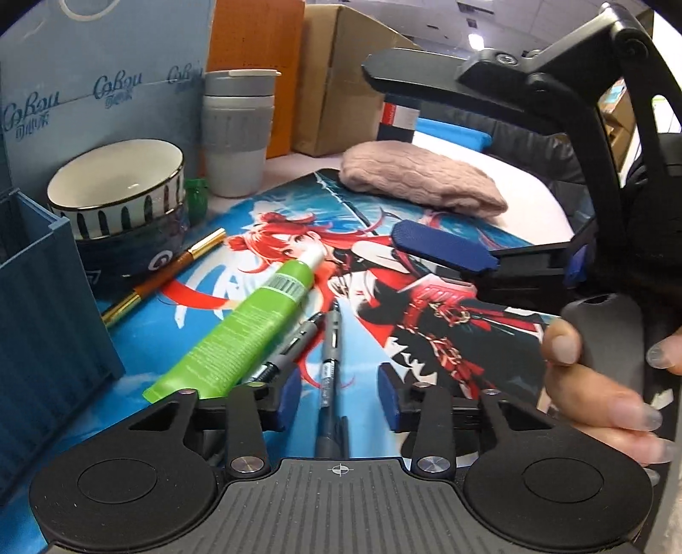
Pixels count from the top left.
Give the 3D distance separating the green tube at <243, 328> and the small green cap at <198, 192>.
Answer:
roughly 0.158 m
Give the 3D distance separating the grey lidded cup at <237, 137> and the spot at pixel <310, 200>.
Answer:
roughly 0.113 m
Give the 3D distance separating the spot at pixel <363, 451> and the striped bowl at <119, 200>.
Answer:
roughly 0.190 m
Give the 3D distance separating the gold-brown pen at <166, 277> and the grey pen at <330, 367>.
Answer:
roughly 0.134 m
